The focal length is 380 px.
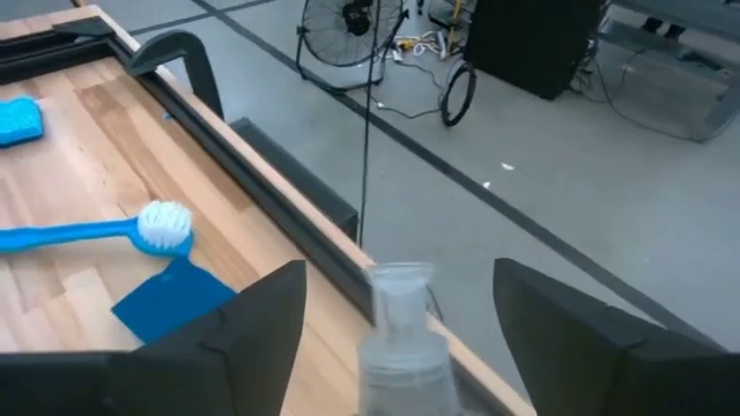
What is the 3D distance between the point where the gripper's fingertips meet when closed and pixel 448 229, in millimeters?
1357

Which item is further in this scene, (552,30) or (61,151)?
(552,30)

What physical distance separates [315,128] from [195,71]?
129.0cm

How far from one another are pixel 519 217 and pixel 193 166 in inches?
53.75

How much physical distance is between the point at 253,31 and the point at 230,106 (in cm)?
84.3

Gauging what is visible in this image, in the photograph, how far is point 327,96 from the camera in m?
1.964

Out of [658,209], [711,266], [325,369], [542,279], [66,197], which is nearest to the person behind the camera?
[542,279]

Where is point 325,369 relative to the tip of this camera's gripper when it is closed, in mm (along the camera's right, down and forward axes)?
(-39, 91, 148)

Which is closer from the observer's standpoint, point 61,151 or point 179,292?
point 179,292

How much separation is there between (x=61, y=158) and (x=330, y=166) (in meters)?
1.259

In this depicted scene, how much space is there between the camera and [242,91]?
77.00 inches

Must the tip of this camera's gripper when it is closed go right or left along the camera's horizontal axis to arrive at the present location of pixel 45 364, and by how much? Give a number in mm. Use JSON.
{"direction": "left", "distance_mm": 40}

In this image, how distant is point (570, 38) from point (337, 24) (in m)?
1.154

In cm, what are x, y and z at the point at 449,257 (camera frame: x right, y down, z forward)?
(29.5, 16.8, 134.8)

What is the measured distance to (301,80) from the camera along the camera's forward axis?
2053 mm

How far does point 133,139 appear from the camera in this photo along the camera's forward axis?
0.399 m

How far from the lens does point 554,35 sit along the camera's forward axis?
1868mm

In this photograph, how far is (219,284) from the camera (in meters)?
0.281

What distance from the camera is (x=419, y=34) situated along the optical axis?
2.471 meters

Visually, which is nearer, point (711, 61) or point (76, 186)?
point (76, 186)

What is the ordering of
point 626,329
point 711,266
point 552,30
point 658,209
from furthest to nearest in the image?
1. point 552,30
2. point 658,209
3. point 711,266
4. point 626,329

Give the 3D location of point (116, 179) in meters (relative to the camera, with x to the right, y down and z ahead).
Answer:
(-0.242, -0.030, 0.360)

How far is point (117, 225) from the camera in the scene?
29.1cm

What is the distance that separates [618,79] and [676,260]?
135.8cm

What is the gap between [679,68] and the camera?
6.524 ft

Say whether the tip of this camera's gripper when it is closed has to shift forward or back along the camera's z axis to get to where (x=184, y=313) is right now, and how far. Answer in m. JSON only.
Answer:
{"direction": "forward", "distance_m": 0.157}

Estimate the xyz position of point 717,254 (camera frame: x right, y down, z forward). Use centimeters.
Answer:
(134.3, 17.0, 142.5)
